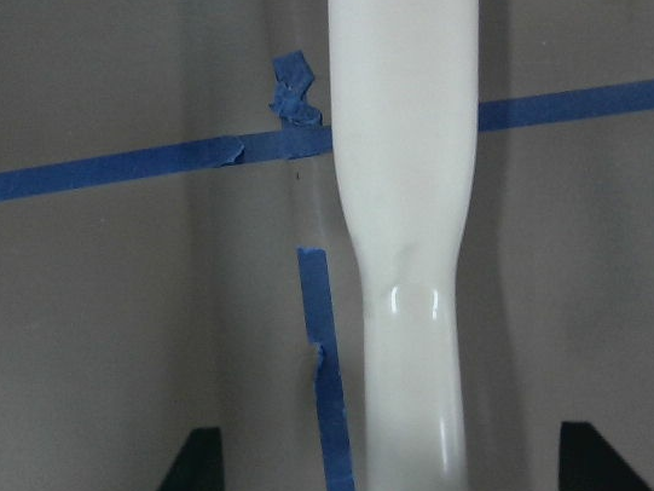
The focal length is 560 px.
<question>Where along the depth axis is the point at 472,414, counting from the camera? [inches] Number only.</question>
<answer>7.5</answer>
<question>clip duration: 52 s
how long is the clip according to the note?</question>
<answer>The clip is 52 s long.</answer>
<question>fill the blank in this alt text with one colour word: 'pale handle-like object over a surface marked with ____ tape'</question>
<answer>Blue</answer>
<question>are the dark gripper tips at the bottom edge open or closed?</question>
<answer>open, spread well apart</answer>
<question>Can you see whether the point at 165,275 or the cream brush handle at 403,186 is farther from the camera?</question>
<answer>point at 165,275</answer>
<question>Estimate the camera's range to the point at 172,55. [inches] Number only.</question>
<answer>7.8</answer>
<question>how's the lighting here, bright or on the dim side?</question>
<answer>It's on the dim side, with soft shadows on the surface.</answer>
<question>20 in: is the point at 560,111 farther than that from the camera? True or false?</question>
<answer>False.</answer>
